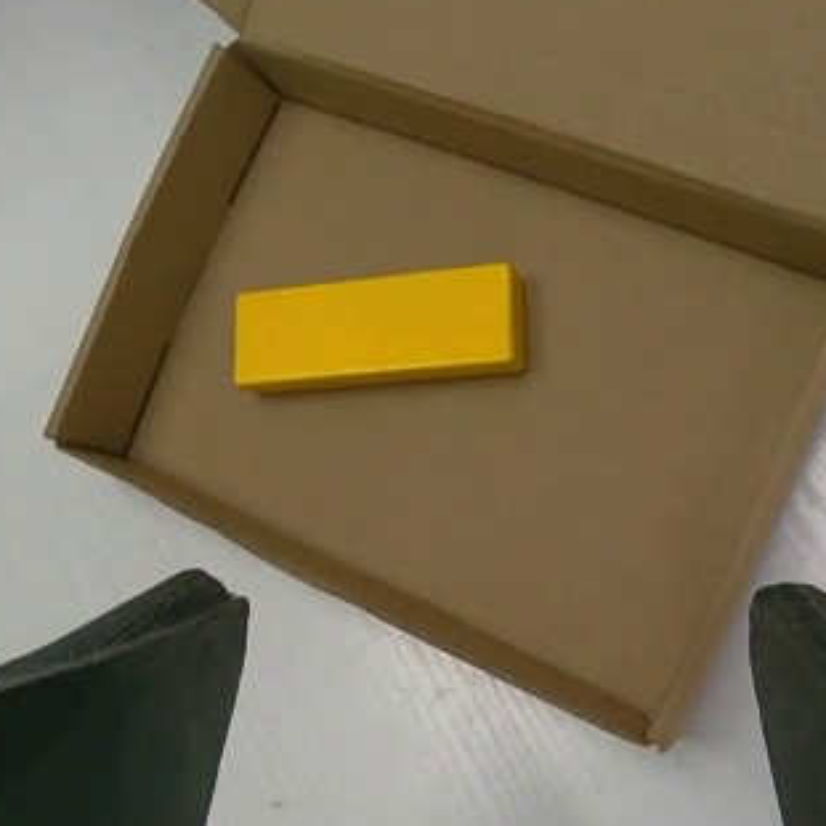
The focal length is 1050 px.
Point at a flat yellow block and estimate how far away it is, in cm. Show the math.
Location: (378, 328)
Edge pixels: (234, 340), (525, 317)
Apparent span = √((525 − 234)² + (340 − 317)²) = 292 px
Physical span ≈ 9.0 cm
Depth = focal length × physical span / apparent span = 1050 × 9.0 / 292 = 32.4 cm
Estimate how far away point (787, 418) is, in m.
0.280
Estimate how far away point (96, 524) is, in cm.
34.0
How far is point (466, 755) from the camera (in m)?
0.296
